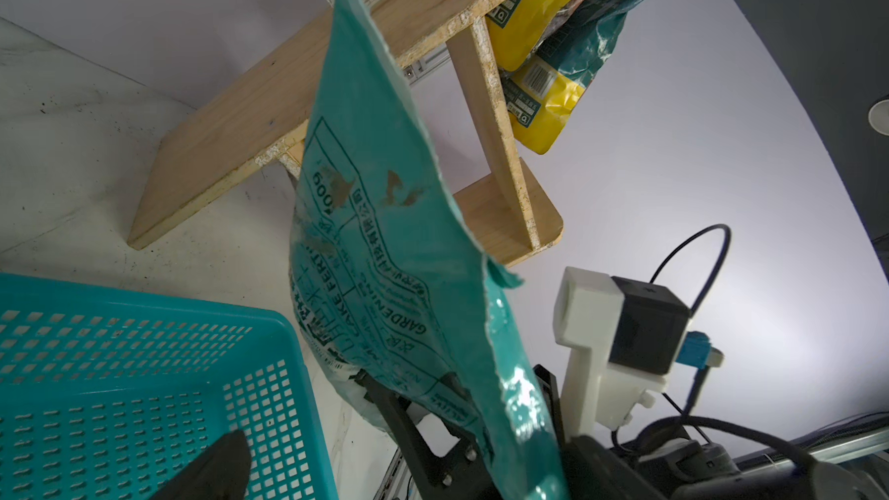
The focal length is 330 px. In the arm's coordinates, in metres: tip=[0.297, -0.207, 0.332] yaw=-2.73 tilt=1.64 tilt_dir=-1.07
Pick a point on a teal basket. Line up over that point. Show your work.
Teal basket: at (97, 383)
Going straight down, the gripper lands at: (411, 453)
Gap right in the image ≈ -0.074 m
Gap up in the image ≈ 0.162 m
Image right, in the arm's axes = (cos(yaw), sin(yaw)) = (cos(-2.73), sin(-2.73)) = (-0.916, -0.400)
Image up, in the arm's axes = (-sin(yaw), cos(yaw)) = (0.400, -0.916)
Move = gap right · image right + gap up · image up = -0.074 · (-0.916, -0.400) + 0.162 · (0.400, -0.916) = (0.133, -0.119) m
New position = tip + move = (0.297, -0.207) + (0.133, -0.119) = (0.430, -0.326) m
Length of the move = √(0.133² + (-0.119)²) = 0.178 m
Already lined up (within 0.02 m)? 0.178 ≥ 0.02, so no
